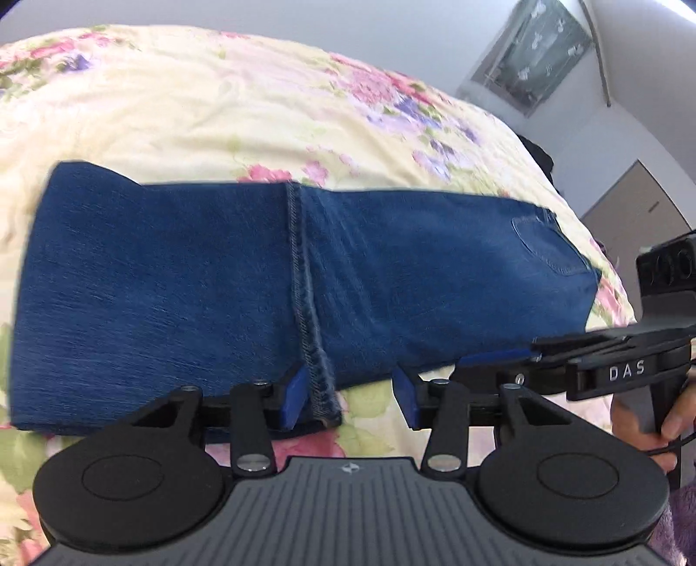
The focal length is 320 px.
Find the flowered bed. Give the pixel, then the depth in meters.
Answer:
[174,109], 0.282 meters

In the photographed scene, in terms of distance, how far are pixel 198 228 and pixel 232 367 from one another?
0.294ft

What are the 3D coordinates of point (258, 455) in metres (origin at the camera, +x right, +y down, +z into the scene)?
(-0.020, 0.037, 0.063)

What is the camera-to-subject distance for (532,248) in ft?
1.447

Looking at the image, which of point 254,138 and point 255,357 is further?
point 254,138

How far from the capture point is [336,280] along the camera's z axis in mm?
245

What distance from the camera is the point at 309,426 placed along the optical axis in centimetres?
17.5

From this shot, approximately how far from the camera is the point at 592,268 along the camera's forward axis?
1.748 ft

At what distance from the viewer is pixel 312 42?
1.393m

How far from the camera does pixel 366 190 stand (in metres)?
0.341

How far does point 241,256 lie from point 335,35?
184.6 cm

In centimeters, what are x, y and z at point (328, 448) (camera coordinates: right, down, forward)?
(-1.2, 9.2, 17.2)

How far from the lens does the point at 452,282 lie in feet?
1.013

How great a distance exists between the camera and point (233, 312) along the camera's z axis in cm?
17.7

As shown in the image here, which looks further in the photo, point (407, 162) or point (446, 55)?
point (446, 55)

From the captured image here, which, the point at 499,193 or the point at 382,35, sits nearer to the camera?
the point at 499,193

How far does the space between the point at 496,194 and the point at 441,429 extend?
20.90 inches

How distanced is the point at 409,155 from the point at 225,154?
26.9cm
